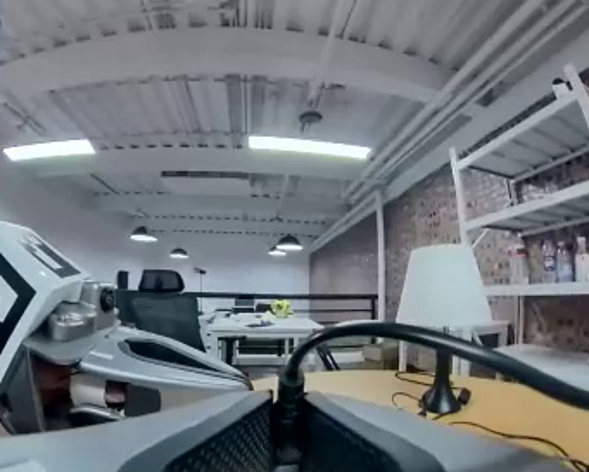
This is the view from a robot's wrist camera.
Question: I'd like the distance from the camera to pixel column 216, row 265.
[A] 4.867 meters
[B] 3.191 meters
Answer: [A]

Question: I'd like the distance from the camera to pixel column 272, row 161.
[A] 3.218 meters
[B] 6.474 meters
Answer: [A]

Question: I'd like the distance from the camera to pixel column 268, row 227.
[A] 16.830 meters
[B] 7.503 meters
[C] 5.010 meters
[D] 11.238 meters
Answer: [C]

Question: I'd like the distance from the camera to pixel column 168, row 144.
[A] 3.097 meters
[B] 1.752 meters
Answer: [A]

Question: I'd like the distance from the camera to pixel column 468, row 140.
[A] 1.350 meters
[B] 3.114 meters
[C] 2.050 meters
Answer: [C]

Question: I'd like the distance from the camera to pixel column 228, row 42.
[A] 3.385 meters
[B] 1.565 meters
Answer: [B]

